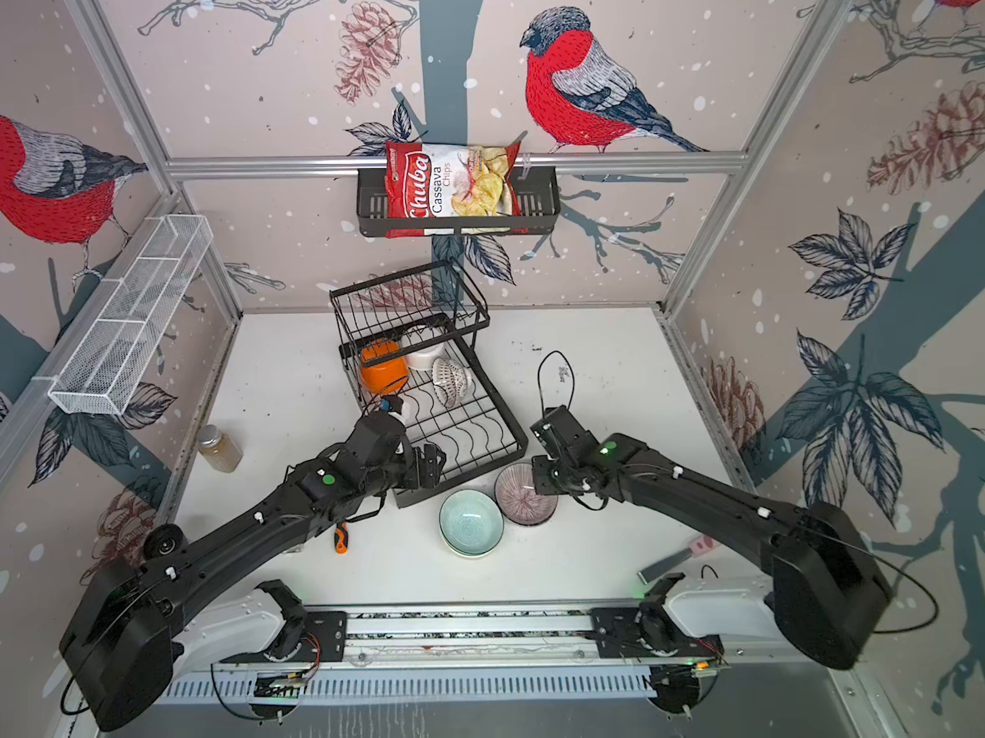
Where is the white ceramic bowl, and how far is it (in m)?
(426, 358), 1.047 m
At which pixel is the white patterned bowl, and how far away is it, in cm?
(447, 379), 104.6 cm
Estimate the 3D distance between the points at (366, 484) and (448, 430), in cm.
36.8
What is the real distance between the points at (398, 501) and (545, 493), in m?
0.283
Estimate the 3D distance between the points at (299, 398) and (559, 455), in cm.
62.6
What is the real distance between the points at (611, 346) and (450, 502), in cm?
60.8
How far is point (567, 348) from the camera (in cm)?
115.0
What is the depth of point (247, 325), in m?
1.224
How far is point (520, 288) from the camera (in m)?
1.232
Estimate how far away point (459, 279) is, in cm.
96.2
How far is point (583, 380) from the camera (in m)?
1.084
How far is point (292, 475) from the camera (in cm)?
57.0
